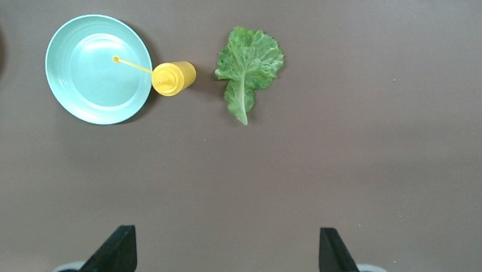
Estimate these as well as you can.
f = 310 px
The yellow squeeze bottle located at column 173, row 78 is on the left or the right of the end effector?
left
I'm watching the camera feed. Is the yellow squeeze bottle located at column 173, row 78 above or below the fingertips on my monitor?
Above
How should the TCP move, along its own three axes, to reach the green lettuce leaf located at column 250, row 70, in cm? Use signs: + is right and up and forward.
1.3, 10.3, 42.1
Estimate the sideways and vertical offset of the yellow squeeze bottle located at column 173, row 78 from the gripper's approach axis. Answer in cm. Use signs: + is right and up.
-9.7, 8.7
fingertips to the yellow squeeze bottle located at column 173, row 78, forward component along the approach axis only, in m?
0.297
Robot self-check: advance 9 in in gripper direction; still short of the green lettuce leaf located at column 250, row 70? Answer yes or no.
Yes
